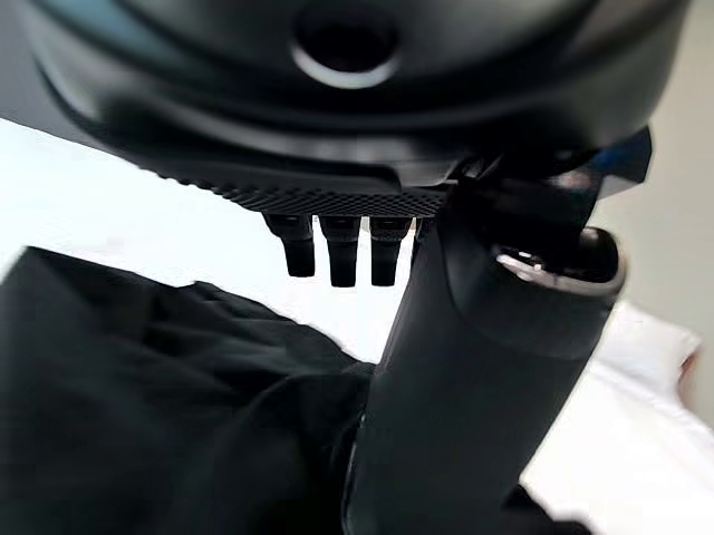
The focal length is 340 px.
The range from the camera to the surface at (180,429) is 13.8 cm.
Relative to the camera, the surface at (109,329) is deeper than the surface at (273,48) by 11.4 cm.
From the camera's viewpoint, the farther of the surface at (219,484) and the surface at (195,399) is the surface at (195,399).
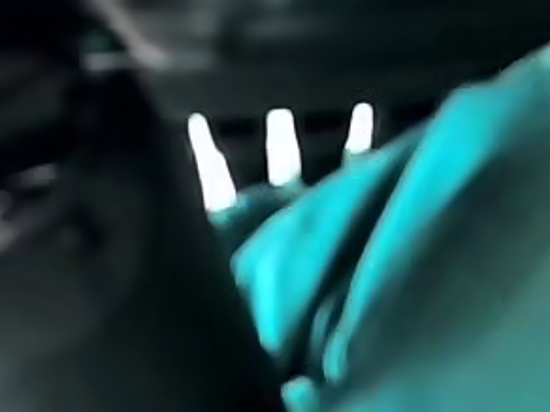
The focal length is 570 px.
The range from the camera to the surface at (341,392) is 9.0 cm.
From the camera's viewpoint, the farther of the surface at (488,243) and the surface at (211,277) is the surface at (488,243).
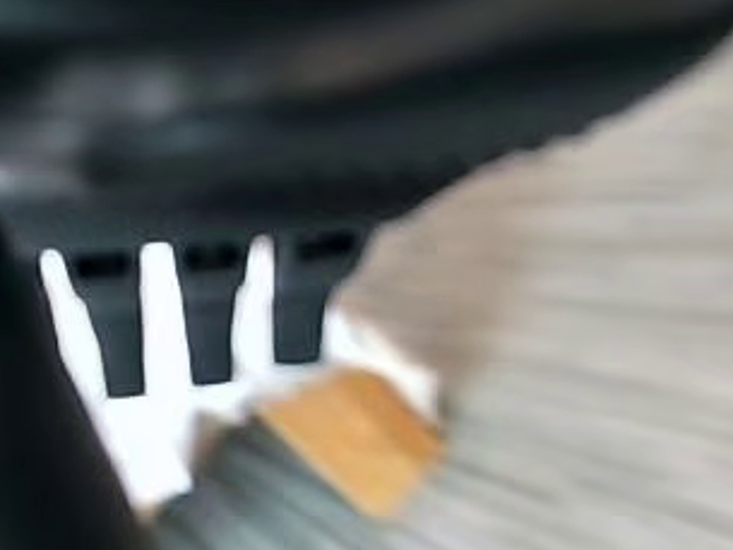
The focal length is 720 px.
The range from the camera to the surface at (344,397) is 92.1 cm.
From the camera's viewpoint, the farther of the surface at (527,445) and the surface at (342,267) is the surface at (527,445).
